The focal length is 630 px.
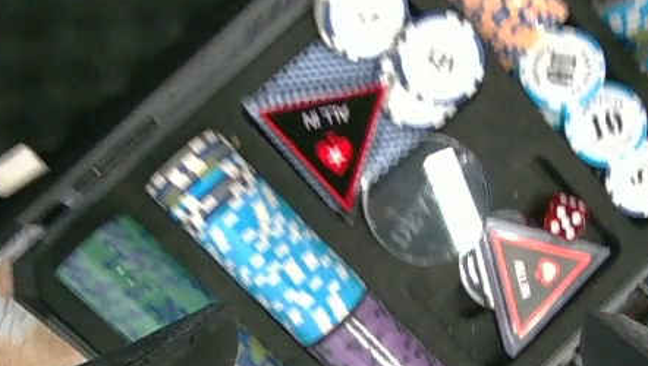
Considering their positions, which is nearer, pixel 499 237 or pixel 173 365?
pixel 173 365

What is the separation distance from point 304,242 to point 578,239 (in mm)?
133

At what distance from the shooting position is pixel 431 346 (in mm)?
286

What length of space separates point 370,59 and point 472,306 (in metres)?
0.126

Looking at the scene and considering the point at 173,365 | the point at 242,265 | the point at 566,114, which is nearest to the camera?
the point at 173,365

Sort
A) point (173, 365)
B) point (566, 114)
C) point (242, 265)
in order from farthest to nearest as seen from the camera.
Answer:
1. point (566, 114)
2. point (242, 265)
3. point (173, 365)

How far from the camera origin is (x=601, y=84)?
28.8 cm

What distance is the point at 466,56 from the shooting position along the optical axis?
0.285 metres

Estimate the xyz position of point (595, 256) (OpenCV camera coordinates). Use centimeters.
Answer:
(13.3, 3.6, 29.1)

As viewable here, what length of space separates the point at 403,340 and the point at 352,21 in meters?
0.144

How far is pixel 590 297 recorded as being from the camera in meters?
0.290

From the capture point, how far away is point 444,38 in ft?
0.934

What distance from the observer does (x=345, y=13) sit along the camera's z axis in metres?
0.283

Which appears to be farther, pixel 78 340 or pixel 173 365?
pixel 78 340

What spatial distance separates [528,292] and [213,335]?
0.640 ft

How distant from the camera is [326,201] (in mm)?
284

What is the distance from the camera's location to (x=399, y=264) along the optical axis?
0.287 meters

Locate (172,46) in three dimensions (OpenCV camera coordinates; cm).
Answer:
(-6.2, -5.6, 28.2)

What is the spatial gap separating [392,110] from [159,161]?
103 mm

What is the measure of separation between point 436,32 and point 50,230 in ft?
0.604

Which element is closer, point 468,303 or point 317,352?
point 317,352

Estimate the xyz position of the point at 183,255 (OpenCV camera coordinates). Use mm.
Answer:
(-57, 31, 272)

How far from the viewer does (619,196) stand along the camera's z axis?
11.44 inches
